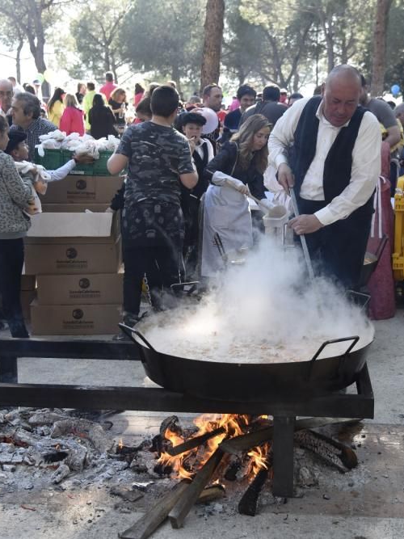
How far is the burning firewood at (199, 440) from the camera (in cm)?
346.5
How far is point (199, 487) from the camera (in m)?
3.152
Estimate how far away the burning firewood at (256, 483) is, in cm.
321.2
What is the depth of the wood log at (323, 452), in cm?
354.7
